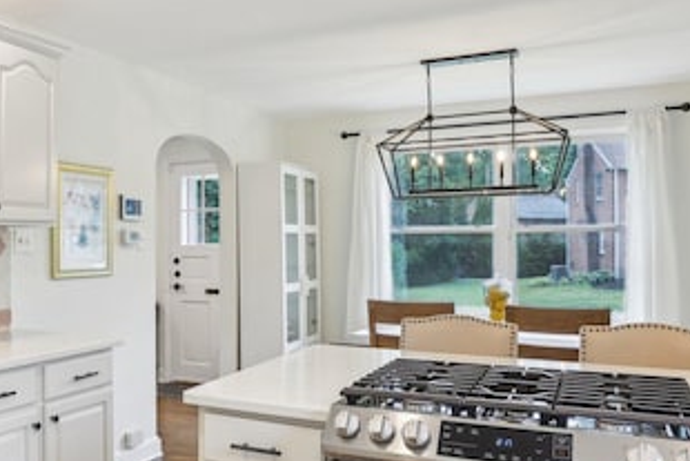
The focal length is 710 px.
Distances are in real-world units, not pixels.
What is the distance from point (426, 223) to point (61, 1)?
12.0ft

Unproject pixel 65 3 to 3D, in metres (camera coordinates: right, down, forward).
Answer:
(-1.21, -0.99, 2.96)

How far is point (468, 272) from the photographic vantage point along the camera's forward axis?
587cm

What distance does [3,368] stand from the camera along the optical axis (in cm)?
224

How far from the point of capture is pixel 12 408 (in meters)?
2.30

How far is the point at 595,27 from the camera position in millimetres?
3892

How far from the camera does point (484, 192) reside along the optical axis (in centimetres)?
386

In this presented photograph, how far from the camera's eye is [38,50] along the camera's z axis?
2891 millimetres

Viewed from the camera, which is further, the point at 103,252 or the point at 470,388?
the point at 103,252

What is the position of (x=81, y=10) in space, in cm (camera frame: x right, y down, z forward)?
(-118, -99, 305)

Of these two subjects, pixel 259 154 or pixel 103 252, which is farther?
pixel 259 154

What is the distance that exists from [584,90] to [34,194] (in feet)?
13.3

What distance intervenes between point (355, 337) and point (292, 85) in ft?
6.85

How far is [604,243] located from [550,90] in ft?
3.88

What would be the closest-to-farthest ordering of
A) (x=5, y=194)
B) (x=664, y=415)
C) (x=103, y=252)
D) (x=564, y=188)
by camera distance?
(x=664, y=415)
(x=5, y=194)
(x=103, y=252)
(x=564, y=188)

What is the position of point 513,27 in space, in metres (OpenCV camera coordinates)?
(0.79, -1.00, 3.80)

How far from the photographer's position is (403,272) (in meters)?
6.00

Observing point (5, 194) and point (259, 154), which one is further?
point (259, 154)

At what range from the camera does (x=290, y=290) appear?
546 cm

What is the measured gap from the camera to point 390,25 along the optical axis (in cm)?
363

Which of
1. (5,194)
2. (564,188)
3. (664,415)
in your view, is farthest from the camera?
(564,188)

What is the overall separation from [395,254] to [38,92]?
3639 millimetres

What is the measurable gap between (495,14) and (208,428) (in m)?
2.50
